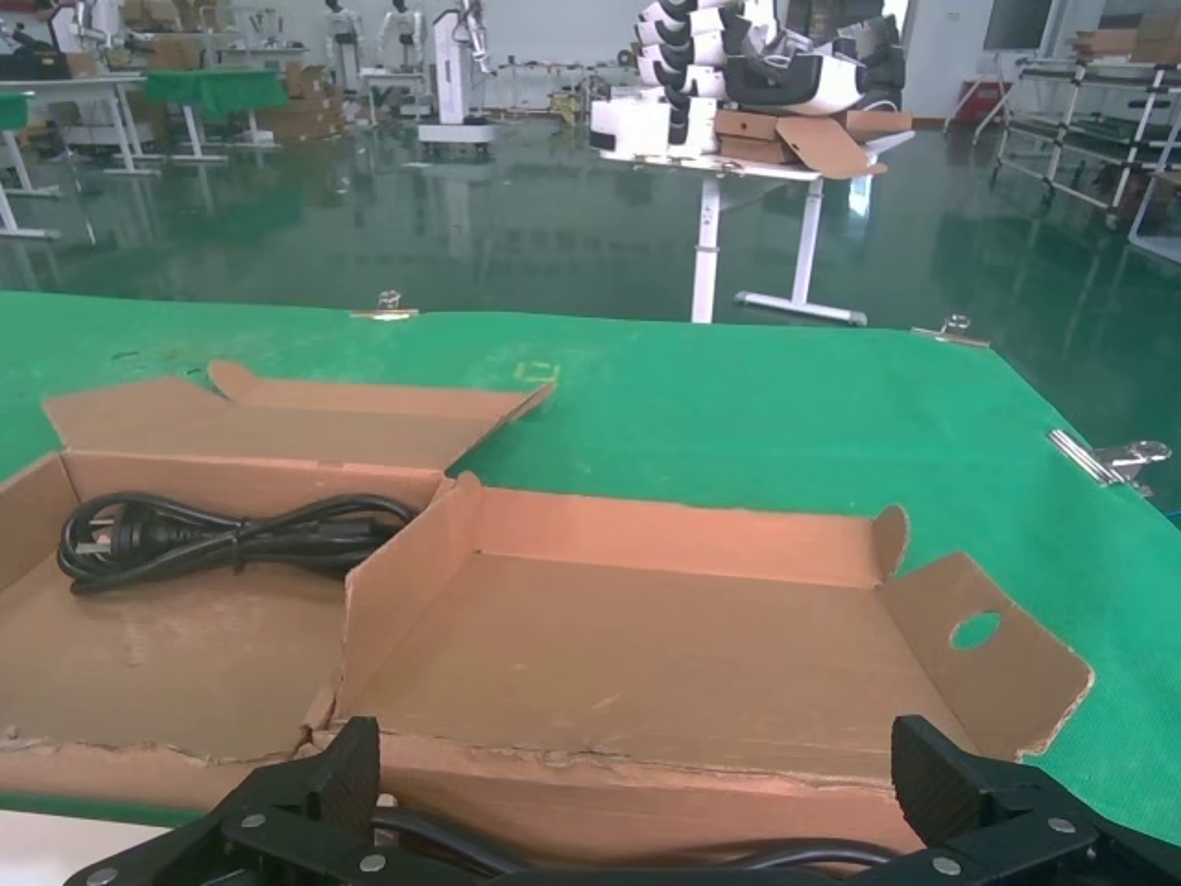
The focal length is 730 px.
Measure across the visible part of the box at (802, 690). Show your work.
Actual size ~ 26.0 cm
Endpoints: (343, 655), (1071, 712)
Size in the image = sqrt((1071 - 343)**2 + (712 - 655)**2) = 730 px
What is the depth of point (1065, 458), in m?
0.524
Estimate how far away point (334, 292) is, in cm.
287.2
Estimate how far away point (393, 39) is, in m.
5.066
